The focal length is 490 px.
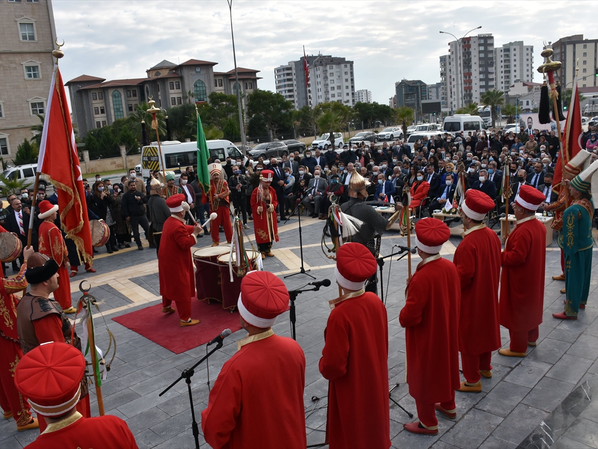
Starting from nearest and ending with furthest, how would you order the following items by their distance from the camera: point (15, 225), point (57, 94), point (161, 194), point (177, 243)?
point (57, 94) → point (177, 243) → point (161, 194) → point (15, 225)

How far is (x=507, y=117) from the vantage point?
69.4m

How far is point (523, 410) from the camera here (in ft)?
16.5

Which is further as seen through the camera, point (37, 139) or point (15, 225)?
point (37, 139)

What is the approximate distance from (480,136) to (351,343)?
68.6 feet

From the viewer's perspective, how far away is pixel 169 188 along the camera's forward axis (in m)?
11.1

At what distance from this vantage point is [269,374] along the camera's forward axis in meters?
2.93

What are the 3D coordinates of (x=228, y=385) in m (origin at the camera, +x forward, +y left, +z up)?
(2.86, 0.41, -0.94)

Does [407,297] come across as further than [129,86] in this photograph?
No

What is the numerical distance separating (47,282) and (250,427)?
94.9 inches

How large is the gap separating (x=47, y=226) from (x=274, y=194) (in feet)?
18.0

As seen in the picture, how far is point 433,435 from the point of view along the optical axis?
4669 mm

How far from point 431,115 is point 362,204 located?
7210 cm

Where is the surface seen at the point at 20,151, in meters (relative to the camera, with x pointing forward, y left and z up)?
(36.10, 20.83, 5.45)

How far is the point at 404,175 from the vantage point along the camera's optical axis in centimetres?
1601

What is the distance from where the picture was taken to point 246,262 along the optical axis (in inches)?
302

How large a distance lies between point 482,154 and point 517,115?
50.7 m

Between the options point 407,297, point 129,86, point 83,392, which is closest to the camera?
point 83,392

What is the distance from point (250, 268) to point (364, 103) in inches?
2579

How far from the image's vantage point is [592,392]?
5.27 metres

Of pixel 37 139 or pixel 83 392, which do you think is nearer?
pixel 83 392

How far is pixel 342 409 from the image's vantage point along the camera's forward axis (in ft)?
12.1

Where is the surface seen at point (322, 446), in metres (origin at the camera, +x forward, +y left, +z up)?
(4.58, -0.22, -2.07)
